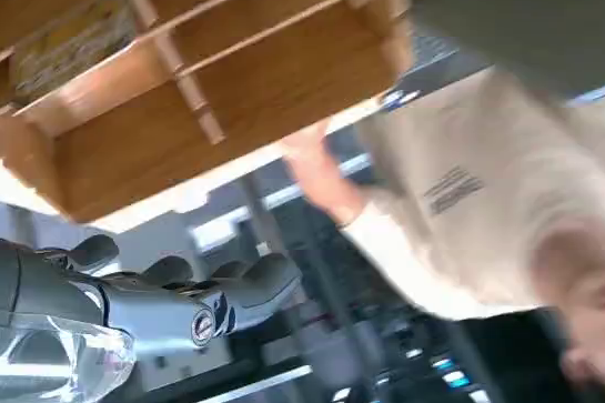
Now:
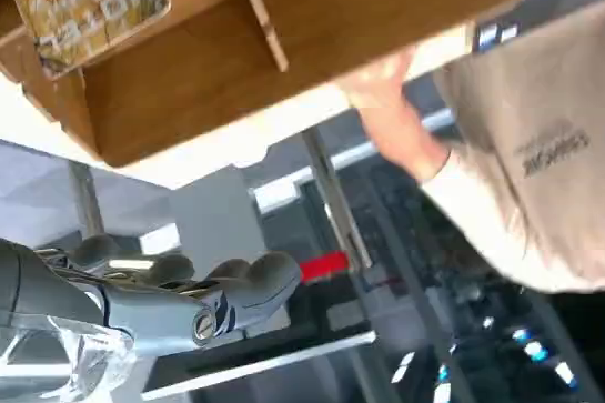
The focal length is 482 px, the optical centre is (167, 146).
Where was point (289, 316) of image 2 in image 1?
[231, 353]
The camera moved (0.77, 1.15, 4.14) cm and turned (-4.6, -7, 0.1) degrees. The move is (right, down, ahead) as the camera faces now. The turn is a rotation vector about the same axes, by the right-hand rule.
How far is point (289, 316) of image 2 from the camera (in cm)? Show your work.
Match in image 1: (231, 353)
Lens distortion: small
Corrected for the turn = (231, 353) rotated by (4.6, 7, -0.1) degrees = (290, 313)
Disparity in y = 313 - 316 = -3 px, too small to triangulate
Estimated depth ≈ 103.9 cm
